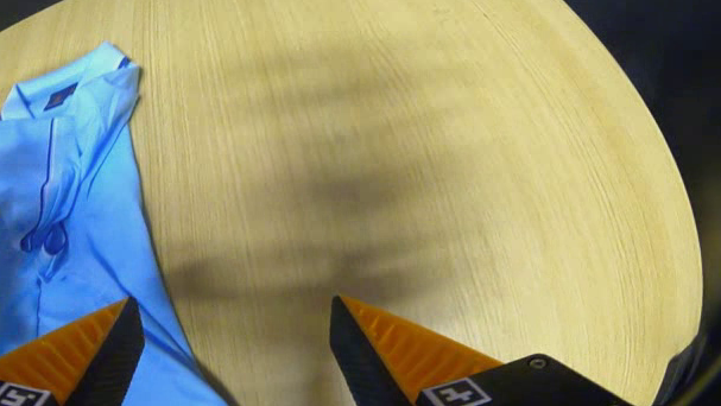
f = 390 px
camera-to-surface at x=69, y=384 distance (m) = 0.071
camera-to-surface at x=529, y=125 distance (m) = 0.281
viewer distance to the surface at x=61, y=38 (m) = 0.322
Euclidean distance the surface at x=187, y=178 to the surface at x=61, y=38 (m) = 0.324
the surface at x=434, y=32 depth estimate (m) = 0.314
